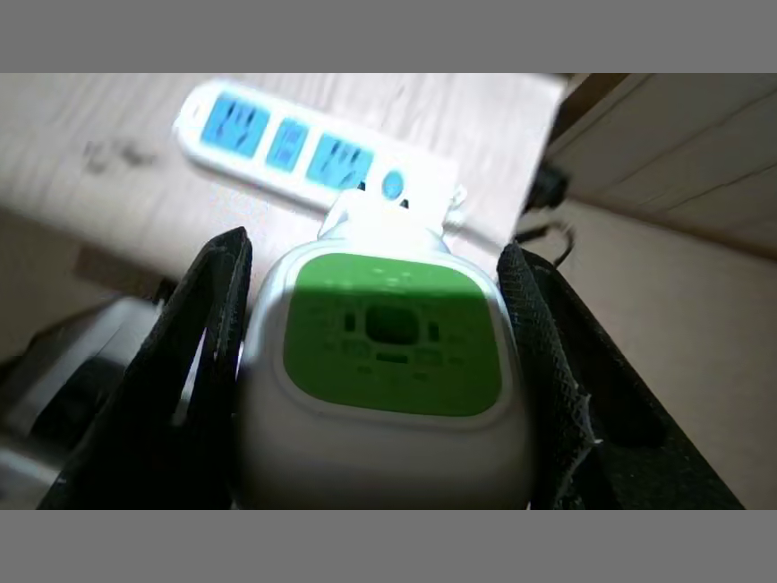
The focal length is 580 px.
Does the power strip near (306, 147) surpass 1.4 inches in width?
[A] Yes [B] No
[A]

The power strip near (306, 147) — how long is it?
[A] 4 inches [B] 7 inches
[B]

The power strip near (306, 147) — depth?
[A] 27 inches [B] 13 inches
[B]

